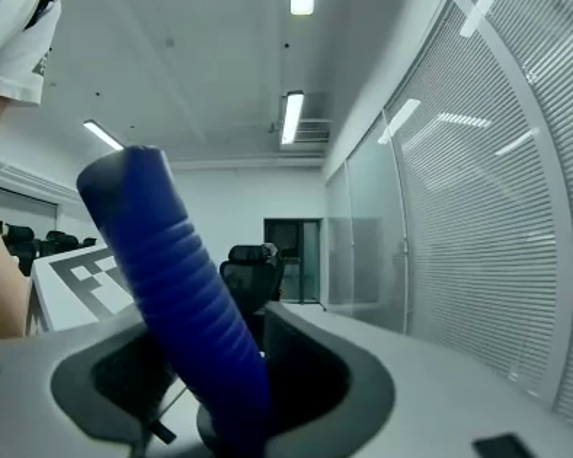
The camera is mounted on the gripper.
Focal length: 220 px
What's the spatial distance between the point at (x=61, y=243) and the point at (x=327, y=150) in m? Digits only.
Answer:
4.9
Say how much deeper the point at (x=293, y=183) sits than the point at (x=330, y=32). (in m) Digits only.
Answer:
2.4
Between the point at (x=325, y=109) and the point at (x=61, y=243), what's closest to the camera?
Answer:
point at (x=61, y=243)
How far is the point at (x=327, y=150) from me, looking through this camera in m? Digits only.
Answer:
4.1
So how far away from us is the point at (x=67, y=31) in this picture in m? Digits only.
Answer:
1.1
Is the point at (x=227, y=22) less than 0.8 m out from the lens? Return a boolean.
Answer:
false
